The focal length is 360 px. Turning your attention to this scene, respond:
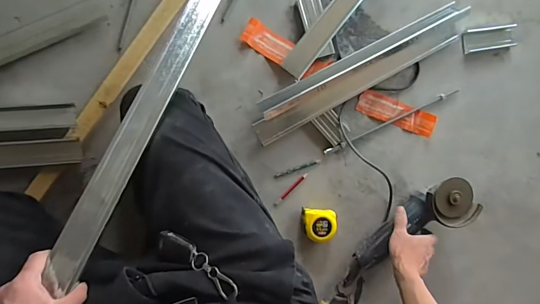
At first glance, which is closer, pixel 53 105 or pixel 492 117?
pixel 53 105

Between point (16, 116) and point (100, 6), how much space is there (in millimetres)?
261

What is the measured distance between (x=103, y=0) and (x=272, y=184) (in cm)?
48.9

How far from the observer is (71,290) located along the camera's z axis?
484 mm

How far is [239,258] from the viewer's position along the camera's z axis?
492mm

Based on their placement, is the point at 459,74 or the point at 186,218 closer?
the point at 186,218

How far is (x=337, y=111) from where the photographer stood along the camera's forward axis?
0.751 metres

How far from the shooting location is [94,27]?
688 mm

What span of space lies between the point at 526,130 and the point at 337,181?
1.499 ft

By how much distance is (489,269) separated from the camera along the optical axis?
861mm

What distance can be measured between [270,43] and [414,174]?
43.5 centimetres

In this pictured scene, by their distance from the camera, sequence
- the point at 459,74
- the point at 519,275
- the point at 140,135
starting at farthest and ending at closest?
the point at 519,275, the point at 459,74, the point at 140,135

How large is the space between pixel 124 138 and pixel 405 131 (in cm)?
57.9

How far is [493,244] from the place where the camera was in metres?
0.854

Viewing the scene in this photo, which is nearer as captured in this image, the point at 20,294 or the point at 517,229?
the point at 20,294

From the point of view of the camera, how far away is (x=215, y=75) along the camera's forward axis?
734 mm

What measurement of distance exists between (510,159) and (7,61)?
1.065m

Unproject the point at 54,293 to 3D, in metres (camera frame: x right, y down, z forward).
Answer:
(-0.287, 0.189, 0.485)

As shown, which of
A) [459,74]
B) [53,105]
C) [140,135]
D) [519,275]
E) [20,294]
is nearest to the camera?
[20,294]

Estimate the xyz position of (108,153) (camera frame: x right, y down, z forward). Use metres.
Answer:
(-0.238, 0.002, 0.534)

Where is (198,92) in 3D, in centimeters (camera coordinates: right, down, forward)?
(-14.6, -12.1, 73.2)

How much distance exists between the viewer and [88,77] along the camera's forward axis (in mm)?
687

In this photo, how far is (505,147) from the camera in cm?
80.7
